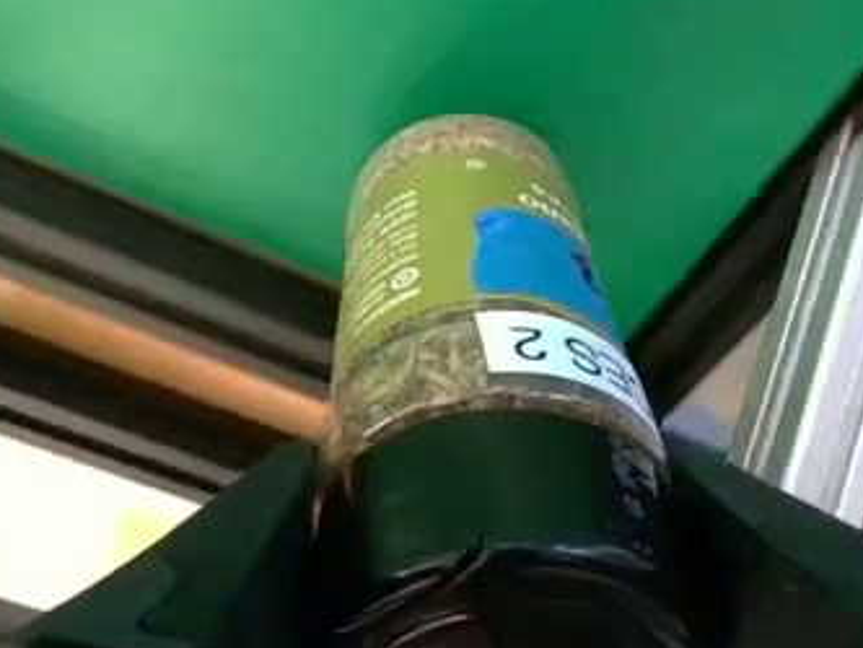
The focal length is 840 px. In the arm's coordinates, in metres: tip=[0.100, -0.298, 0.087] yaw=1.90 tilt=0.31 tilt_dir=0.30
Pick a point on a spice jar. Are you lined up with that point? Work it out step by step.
Spice jar: pixel (478, 278)
Spot straight below the gripper: (468, 487)
Gap right in the picture ≈ 0.001 m
Gap up in the picture ≈ 0.022 m
Picture right, in the arm's axes = (cos(yaw), sin(yaw)) = (cos(1.90), sin(1.90)) = (-0.323, 0.946)
Picture up, in the arm's axes = (-sin(yaw), cos(yaw)) = (-0.946, -0.323)
Move = gap right × picture right + gap up × picture up = 0.001 × (-0.323, 0.946) + 0.022 × (-0.946, -0.323) = (-0.021, -0.006) m
Target = tip + move = (0.100, -0.298) + (-0.021, -0.006) = (0.079, -0.304) m
Length of the move = √((-0.021)² + (-0.006)²) = 0.022 m
Lined up (within 0.02 m)? 0.022 ≥ 0.02, so no
